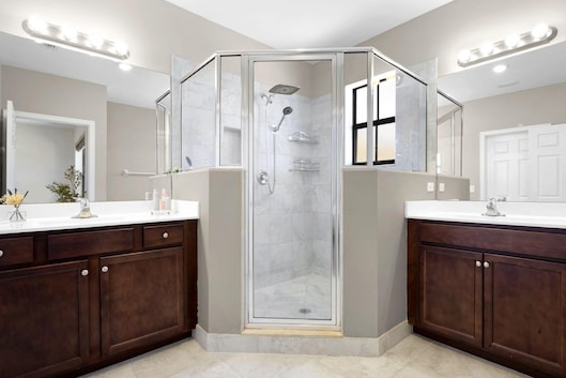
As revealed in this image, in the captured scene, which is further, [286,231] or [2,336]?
[286,231]

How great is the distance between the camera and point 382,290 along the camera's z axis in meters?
2.02

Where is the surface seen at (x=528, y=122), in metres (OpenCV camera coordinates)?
(1.76, -0.47, 2.11)

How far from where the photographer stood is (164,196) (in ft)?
8.02

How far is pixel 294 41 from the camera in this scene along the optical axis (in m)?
3.43

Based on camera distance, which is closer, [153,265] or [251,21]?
[153,265]

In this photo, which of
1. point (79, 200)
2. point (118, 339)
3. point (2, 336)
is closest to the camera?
point (2, 336)

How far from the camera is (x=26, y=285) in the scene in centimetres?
156

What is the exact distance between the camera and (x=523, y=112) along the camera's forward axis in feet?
7.02

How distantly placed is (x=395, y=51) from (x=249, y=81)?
1.73m

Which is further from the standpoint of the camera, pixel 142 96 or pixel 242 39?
pixel 242 39

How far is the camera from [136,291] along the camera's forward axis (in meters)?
1.91

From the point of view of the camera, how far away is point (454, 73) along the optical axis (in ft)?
8.36

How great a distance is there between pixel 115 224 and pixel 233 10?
2250 millimetres

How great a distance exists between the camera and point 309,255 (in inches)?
93.7

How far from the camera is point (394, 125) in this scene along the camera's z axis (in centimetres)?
261

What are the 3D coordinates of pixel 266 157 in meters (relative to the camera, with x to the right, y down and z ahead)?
(-0.12, -0.23, 2.27)

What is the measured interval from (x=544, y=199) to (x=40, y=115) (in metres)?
3.54

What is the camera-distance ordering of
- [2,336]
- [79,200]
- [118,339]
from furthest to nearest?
[79,200]
[118,339]
[2,336]

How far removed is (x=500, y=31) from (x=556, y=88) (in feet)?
2.15

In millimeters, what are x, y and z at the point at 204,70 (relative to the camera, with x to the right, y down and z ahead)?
(-625, -955, 2467)

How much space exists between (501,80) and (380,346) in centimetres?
217

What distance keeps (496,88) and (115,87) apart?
3000 millimetres
